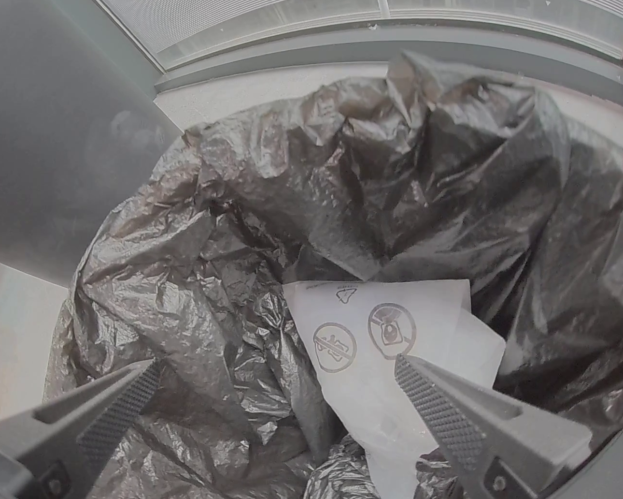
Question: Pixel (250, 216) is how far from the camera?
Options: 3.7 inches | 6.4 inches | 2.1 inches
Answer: 3.7 inches

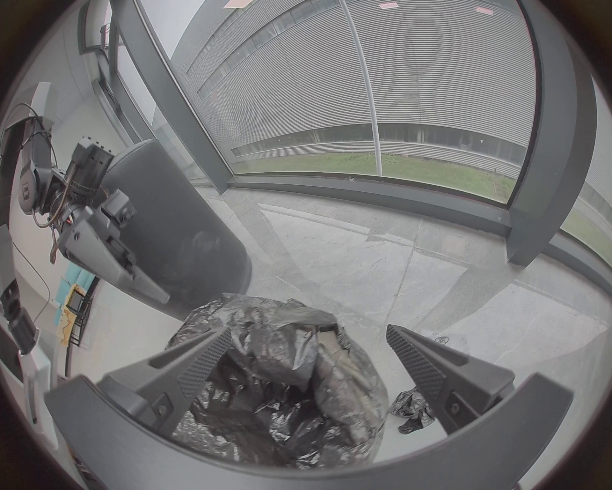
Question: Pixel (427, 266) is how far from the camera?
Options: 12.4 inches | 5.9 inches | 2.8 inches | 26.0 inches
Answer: 12.4 inches

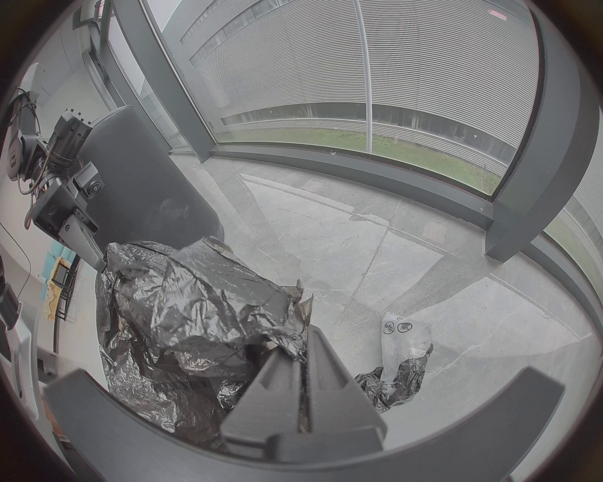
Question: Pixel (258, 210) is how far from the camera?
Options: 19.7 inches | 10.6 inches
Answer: 19.7 inches

